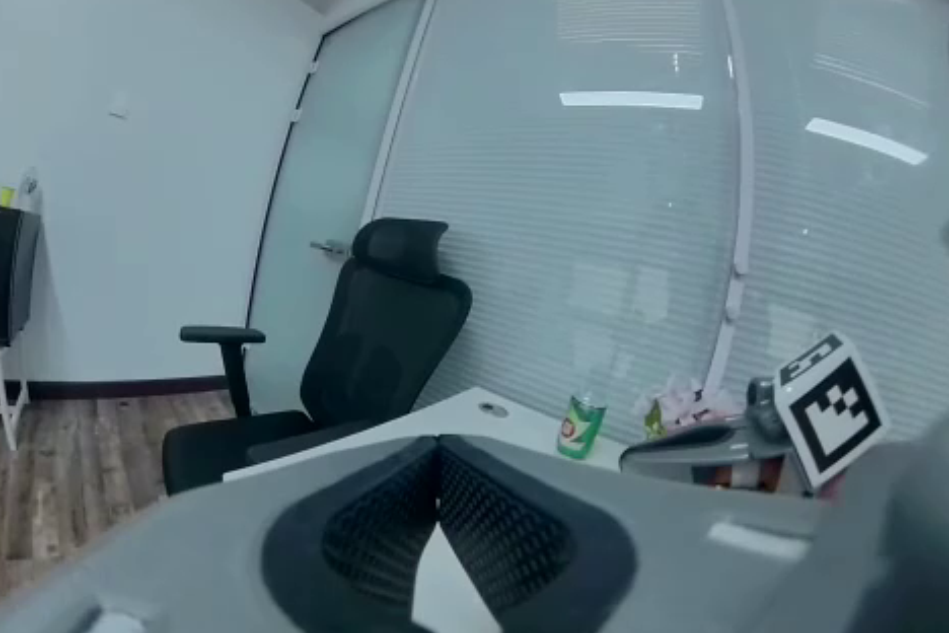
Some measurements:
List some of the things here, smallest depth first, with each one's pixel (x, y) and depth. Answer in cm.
green can: [578, 431]; 47.2 cm
black office chair: [394, 317]; 82.5 cm

